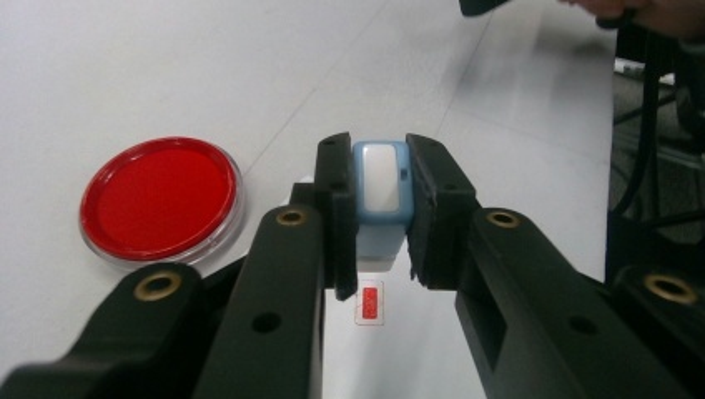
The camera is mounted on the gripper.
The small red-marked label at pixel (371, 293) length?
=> Approx. 20 mm
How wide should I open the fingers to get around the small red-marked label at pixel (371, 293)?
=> Approx. 13 mm
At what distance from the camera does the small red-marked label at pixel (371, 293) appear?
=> Approx. 174 mm
